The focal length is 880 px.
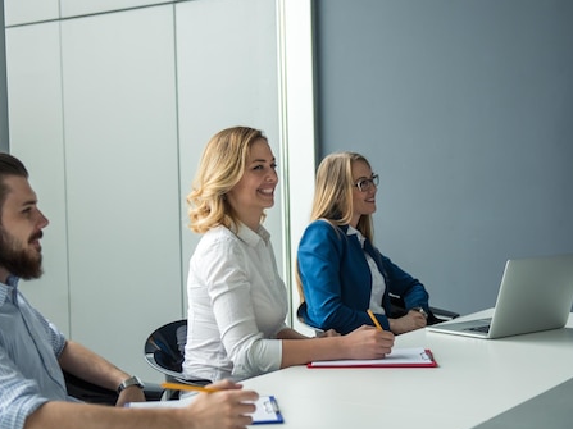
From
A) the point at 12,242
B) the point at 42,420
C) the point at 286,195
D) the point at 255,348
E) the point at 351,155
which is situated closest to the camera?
the point at 42,420

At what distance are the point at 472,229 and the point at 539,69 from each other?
2.85 feet

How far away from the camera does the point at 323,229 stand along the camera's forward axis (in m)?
3.27

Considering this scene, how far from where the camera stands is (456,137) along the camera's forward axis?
181 inches

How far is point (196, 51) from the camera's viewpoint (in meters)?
4.67

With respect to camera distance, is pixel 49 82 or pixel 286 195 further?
pixel 286 195

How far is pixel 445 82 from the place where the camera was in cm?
461

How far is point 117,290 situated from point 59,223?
468 millimetres

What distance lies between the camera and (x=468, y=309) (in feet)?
15.3

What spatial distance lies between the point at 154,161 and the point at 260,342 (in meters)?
2.35

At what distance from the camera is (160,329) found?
2661 millimetres

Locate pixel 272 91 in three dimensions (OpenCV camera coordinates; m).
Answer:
(-0.08, -0.70, 4.99)

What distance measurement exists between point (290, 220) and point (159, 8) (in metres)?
1.43

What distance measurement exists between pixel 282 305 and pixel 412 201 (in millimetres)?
2225

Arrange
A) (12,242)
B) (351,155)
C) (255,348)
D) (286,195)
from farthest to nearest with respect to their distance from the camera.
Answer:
(286,195)
(351,155)
(255,348)
(12,242)

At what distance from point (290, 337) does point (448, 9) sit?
8.32 ft

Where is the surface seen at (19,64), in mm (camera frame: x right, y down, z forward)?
(-1231, -692, 4021)

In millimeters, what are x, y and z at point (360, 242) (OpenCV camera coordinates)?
(289, 110, 3438)

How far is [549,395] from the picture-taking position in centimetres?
199

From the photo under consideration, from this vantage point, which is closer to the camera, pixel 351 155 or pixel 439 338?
pixel 439 338

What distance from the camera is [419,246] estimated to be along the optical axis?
475 cm

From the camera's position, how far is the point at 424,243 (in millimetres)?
4730

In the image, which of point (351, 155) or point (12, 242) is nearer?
point (12, 242)
